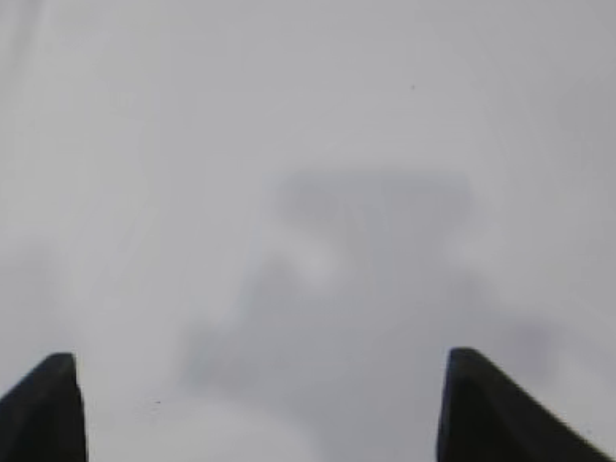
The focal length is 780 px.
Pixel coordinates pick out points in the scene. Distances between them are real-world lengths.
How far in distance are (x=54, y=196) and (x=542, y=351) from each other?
9.88 inches

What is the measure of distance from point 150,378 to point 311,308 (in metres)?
0.082

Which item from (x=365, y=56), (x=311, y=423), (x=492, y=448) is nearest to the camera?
(x=492, y=448)

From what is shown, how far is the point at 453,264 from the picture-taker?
38.8 cm

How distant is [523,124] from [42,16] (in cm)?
28.8

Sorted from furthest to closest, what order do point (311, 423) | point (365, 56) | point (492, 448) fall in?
point (365, 56), point (311, 423), point (492, 448)

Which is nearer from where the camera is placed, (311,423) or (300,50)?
(311,423)

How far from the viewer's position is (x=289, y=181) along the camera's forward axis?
40.8 centimetres

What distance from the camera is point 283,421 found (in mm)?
341

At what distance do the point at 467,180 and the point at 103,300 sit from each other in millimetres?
197

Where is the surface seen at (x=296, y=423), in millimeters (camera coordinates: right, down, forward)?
(-5, 84, 341)

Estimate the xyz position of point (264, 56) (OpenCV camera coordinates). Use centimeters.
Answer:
(-2.6, -10.2, 45.5)

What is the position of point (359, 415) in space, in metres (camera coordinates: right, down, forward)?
(0.023, 0.081, 0.345)

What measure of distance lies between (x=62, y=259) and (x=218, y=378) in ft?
0.326

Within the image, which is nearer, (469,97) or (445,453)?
(445,453)

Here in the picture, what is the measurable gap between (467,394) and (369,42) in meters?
0.384

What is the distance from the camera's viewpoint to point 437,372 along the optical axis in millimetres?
357

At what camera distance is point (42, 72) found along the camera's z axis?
44.0 centimetres

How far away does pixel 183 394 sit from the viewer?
1.131 ft

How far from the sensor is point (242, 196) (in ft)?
1.317

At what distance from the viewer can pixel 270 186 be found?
0.406 m

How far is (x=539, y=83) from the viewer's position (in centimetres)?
45.5
